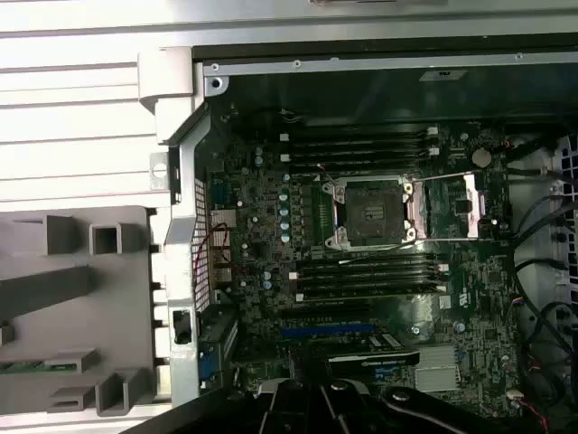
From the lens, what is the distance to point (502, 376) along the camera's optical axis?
1.194 ft

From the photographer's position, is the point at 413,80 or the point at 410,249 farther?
the point at 410,249

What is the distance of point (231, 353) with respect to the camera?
0.291m

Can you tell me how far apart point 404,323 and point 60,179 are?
39.0cm

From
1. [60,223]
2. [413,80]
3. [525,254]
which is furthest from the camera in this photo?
[525,254]

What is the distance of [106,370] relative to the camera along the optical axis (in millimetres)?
369

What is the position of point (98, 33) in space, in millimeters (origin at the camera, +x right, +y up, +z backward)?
(-205, 204, -386)

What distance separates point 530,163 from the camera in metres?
0.387

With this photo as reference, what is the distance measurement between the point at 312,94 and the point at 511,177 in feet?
0.844

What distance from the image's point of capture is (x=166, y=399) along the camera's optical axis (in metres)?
0.373

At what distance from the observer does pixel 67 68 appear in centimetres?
38.6

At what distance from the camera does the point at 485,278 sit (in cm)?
36.6

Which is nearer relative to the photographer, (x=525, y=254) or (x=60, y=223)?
(x=60, y=223)

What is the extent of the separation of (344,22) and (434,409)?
403mm

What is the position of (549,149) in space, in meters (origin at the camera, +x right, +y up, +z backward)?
(0.286, 0.077, -0.387)

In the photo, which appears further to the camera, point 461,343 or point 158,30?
point 158,30

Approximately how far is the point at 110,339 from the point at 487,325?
389 mm

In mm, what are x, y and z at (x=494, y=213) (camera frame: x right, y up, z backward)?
(214, 7, -368)

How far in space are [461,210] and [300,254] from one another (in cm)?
17.3

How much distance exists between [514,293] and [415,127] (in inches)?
7.82

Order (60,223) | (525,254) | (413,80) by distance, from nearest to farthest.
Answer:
(413,80) < (60,223) < (525,254)

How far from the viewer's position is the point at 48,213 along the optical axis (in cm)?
37.4

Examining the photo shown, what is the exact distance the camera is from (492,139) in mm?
370
